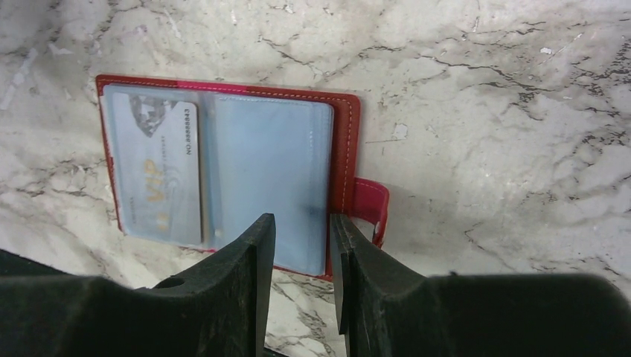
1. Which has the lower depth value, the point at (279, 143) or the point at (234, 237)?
the point at (279, 143)
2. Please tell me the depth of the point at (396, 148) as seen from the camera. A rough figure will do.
15 centimetres
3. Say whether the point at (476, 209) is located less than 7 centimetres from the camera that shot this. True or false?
false
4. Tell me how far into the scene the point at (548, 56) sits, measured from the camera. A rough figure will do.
13 centimetres
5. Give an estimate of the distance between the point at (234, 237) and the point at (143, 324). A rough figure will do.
15 centimetres
